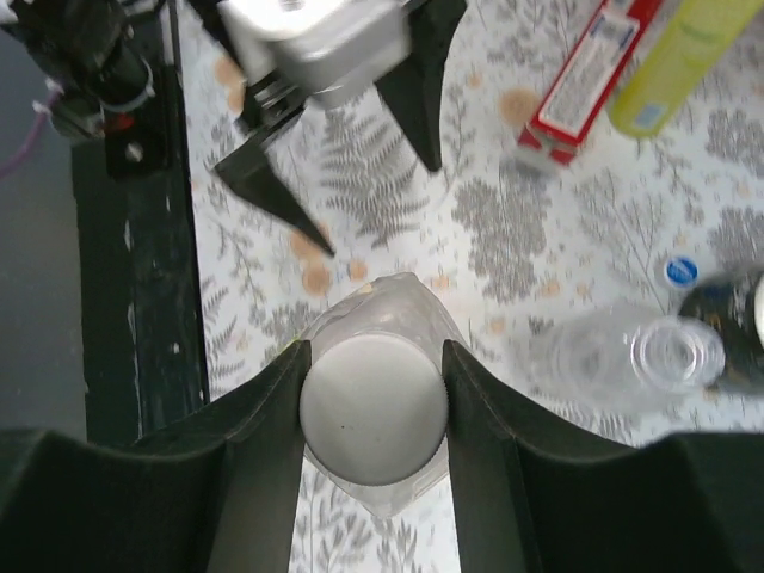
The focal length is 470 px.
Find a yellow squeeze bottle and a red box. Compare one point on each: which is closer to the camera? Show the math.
Yellow squeeze bottle: at (704, 26), depth ≈ 30.2 cm
Red box: at (553, 137), depth ≈ 39.9 cm
Comparison: 30.2 < 39.9
Answer: yellow squeeze bottle
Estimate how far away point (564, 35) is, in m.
0.458
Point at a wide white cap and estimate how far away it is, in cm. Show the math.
Pixel: (375, 399)
Edges: (373, 333), (373, 485)
Apparent size = 485 - 333 = 152 px
Physical size ≈ 4.0 cm
Depth = focal length × physical size / apparent size = 470 × 4.0 / 152 = 12.4 cm
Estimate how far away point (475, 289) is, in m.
0.420
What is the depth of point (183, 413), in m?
0.435
